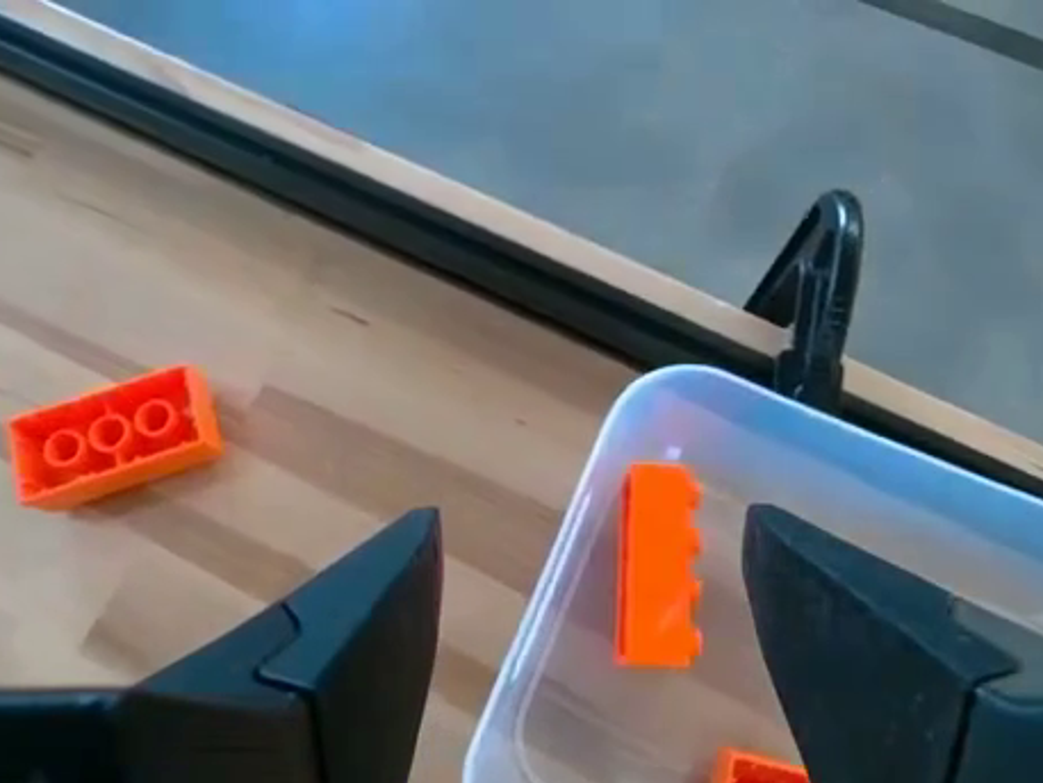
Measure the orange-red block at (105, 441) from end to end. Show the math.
Physical size ≈ 6.8 cm
Endpoints: (15, 471), (212, 407)
Size in the image = √((212 - 15)² + (471 - 407)²) = 207 px
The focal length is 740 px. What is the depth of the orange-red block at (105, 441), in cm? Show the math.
Depth = focal length · physical size / size in the image = 740 · 6.8 / 207 = 24.3 cm
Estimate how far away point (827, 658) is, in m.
0.08
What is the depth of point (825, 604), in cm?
8.1
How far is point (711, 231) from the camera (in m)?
1.24
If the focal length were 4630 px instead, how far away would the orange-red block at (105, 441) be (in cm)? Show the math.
Depth = focal length · physical size / size in the image = 4630 · 6.8 / 207 = 152.1 cm
